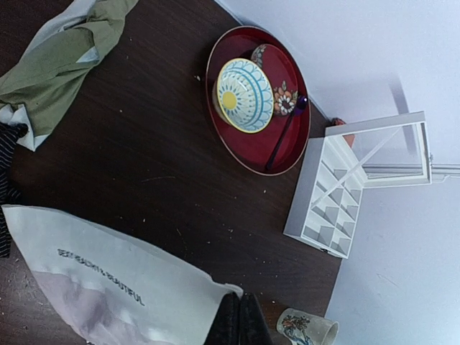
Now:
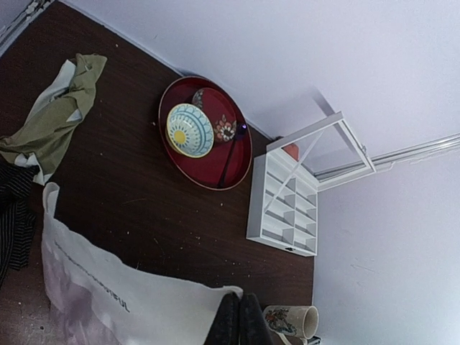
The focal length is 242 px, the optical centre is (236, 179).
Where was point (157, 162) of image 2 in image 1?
[196, 130]
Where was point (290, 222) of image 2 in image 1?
[330, 219]
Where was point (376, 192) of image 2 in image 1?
[422, 204]
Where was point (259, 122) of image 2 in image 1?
[318, 97]
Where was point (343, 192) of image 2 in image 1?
[387, 194]
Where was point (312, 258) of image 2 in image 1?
[340, 259]
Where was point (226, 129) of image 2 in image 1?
[284, 99]
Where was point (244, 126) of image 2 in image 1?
[305, 99]
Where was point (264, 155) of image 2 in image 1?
[322, 139]
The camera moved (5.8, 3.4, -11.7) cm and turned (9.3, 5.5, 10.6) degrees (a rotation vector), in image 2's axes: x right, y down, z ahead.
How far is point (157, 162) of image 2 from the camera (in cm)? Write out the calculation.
Same point in image 1: (196, 130)
Lens distortion: small
With the camera's turn undone = (196, 130) rotated by (-9.3, -5.5, -10.6) degrees = (168, 179)
Shift in y = 179 - 162 = 17 px
Pixels from centre = 179 - 179 = 0 px
Depth = (focal length × move down - pixels from centre × move ahead) / shift = (242 × 3.4 - 0 × (-11.7)) / 17 = (822.8 - 0) / 17 = 822.8 / 17 = 48.4 cm
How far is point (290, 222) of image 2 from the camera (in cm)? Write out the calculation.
Same point in image 1: (330, 219)
Lens distortion: too large to triangulate
Depth ≈ 75.0 cm
